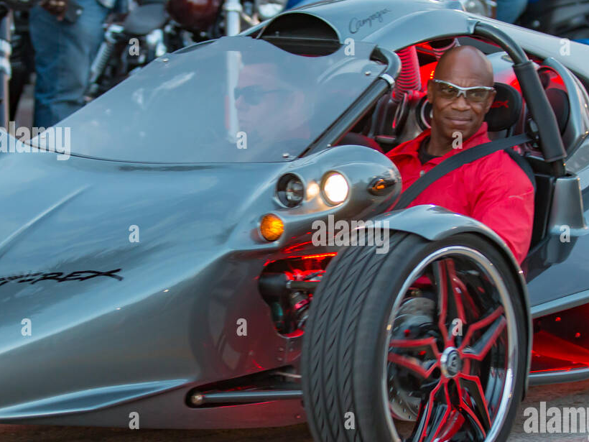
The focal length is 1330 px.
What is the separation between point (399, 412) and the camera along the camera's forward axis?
3.38 meters

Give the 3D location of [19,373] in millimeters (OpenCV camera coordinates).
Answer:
(-688, 382, 3351)

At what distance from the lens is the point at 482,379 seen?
3.55m

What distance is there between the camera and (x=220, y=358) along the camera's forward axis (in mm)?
3458

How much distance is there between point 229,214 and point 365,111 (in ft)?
2.12

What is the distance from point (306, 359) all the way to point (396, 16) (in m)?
1.44

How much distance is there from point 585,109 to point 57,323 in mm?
2020

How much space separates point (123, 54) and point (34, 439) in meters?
4.30

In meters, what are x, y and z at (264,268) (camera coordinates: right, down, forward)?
(-0.08, 0.13, 3.56)

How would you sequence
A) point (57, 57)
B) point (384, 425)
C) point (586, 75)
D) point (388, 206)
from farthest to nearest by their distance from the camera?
point (57, 57) > point (586, 75) > point (388, 206) > point (384, 425)

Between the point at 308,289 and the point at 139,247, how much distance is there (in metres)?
0.46

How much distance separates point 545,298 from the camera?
402 centimetres

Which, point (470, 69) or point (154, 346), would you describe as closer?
point (154, 346)

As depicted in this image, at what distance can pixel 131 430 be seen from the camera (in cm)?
418

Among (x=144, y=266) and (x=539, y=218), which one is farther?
(x=539, y=218)

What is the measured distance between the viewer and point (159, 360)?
3407mm

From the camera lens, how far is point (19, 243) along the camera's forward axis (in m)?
3.63

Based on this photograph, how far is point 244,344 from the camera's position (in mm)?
3490

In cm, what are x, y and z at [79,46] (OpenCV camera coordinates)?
(-123, -100, 774)

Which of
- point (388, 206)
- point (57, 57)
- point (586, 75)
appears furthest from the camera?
point (57, 57)

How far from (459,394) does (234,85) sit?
123 centimetres

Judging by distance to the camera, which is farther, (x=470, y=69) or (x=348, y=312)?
(x=470, y=69)

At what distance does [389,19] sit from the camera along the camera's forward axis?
13.8ft
